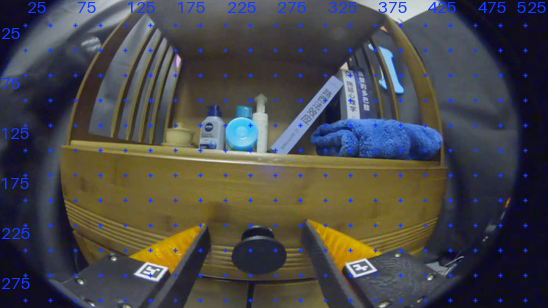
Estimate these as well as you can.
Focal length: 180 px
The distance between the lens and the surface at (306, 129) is 36.5 centimetres.
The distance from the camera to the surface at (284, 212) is 14.3 centimetres.
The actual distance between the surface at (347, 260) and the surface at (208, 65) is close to 64.6 centimetres.
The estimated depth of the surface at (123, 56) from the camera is 42.3 centimetres.
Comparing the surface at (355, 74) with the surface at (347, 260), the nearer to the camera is the surface at (347, 260).
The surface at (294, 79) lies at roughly 54.2 centimetres from the camera.
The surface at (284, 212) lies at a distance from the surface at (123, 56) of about 82.6 centimetres.
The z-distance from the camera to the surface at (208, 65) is 51.0 centimetres.
